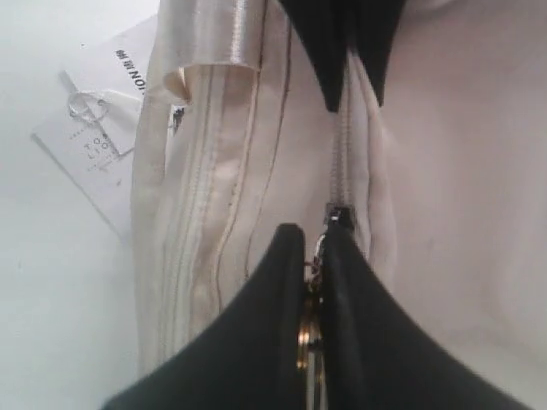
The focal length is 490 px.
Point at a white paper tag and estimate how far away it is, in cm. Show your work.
Position in the image: (78, 145)
Edge pixels: (79, 185), (117, 153)
Apparent size = √((117 - 79)² + (185 - 153)²) = 50 px
Physical size ≈ 2.9 cm
Distance from the camera = focal length × physical size / apparent size = 490 × 2.9 / 50 = 28.4 cm
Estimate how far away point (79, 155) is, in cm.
30.6
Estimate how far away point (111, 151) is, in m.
0.310
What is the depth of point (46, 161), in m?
0.301
